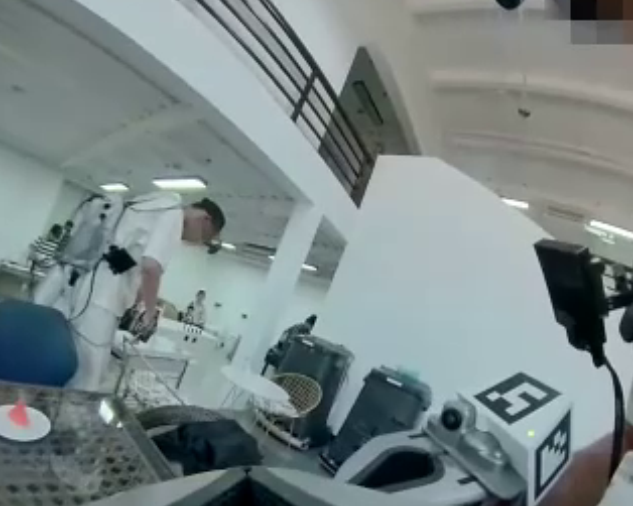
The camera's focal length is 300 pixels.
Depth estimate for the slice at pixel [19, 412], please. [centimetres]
approx. 41.4 cm

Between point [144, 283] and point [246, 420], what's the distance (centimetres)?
approx. 213.1 cm

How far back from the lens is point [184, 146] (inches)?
approx. 127.7 in

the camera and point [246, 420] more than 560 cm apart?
no

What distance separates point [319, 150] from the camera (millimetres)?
approx. 3533 mm

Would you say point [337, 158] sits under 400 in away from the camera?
yes

